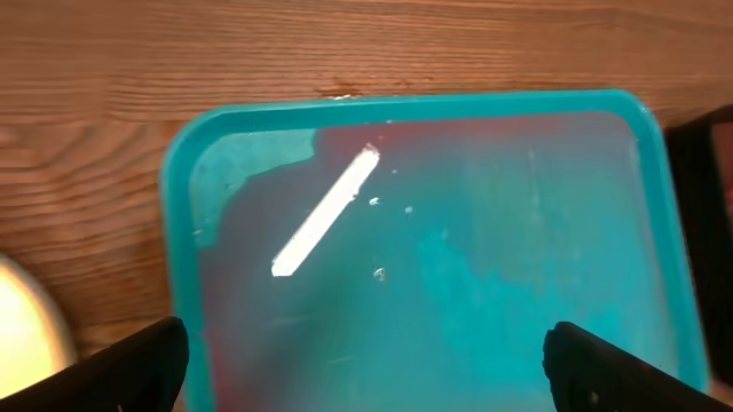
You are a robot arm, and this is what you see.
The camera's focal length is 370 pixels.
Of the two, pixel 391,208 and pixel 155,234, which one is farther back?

Pixel 391,208

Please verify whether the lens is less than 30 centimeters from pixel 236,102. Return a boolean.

True

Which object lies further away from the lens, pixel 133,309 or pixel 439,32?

Pixel 439,32

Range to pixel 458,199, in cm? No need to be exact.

29 centimeters

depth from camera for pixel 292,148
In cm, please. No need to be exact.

26 centimeters

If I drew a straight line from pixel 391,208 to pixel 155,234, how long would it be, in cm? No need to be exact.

16 centimeters

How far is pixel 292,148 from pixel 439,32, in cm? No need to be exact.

15 centimeters

